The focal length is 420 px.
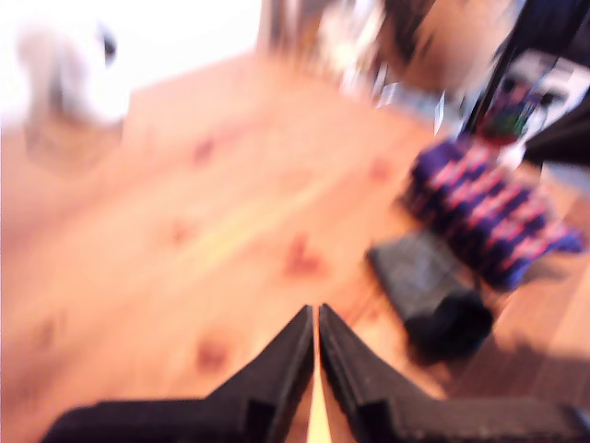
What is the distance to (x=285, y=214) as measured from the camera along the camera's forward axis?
0.482 m

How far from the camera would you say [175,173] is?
20.23 inches

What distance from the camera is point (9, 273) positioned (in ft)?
1.269

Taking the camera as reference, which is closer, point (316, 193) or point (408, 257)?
point (408, 257)

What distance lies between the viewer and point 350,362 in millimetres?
93

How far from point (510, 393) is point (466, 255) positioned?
14.1 cm

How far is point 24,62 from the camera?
0.521m

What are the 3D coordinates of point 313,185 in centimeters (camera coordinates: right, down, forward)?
(1.1, -5.7, 52.7)

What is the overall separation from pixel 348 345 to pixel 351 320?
11.48 inches

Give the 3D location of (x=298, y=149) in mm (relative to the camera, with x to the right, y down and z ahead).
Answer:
(-10, -111, 579)

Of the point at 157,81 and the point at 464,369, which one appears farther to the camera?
the point at 157,81

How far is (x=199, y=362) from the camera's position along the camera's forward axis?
0.344 meters

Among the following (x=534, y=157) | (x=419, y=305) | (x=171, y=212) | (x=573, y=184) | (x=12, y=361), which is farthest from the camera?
(x=573, y=184)

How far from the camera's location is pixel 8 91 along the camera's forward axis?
525 millimetres

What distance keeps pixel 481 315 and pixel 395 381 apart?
1.042ft

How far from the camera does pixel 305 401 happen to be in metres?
0.108

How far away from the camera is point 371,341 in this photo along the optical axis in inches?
14.66

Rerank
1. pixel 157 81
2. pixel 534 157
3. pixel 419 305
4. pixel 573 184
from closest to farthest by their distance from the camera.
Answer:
pixel 534 157 < pixel 419 305 < pixel 573 184 < pixel 157 81

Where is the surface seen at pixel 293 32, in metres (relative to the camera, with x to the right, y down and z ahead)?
(-0.023, -0.394, 0.837)

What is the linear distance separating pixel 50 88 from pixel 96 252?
0.285m

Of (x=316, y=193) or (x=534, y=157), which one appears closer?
(x=534, y=157)

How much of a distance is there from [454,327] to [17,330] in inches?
14.67

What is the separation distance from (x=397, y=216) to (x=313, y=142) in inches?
6.95
